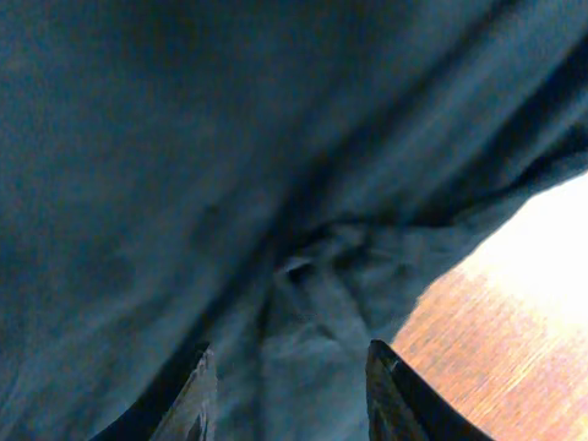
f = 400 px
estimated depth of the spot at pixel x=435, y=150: 0.166 m
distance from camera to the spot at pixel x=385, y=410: 0.076 m
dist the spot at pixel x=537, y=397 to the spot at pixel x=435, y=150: 0.148 m
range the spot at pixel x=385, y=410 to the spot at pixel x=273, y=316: 0.092 m
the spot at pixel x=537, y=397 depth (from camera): 0.209 m
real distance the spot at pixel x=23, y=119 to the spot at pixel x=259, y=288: 0.102 m
